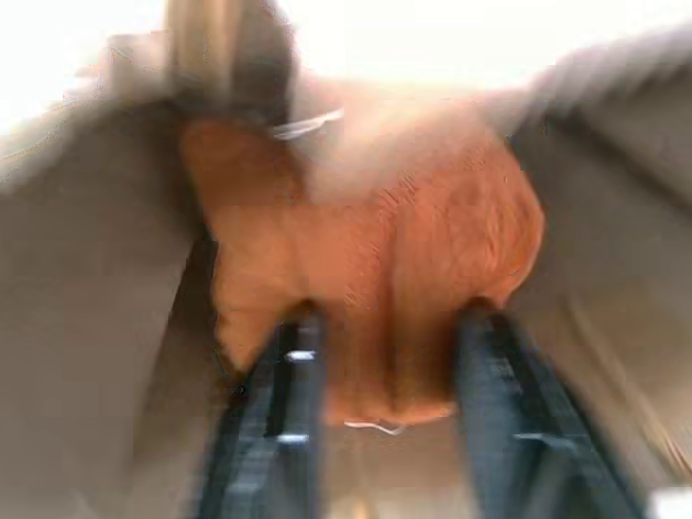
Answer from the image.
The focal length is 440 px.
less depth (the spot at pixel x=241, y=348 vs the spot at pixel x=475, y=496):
The spot at pixel x=475, y=496
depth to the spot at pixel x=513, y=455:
3 inches
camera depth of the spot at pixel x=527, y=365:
3 inches
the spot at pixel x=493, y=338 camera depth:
3 inches
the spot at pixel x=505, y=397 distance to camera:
3 inches
